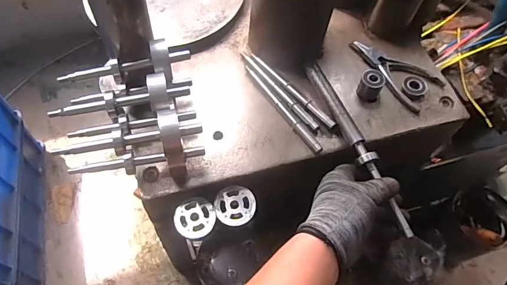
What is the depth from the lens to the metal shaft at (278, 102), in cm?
53.2
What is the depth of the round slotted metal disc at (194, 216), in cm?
49.4
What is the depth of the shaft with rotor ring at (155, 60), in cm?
47.9
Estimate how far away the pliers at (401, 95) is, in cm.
56.8
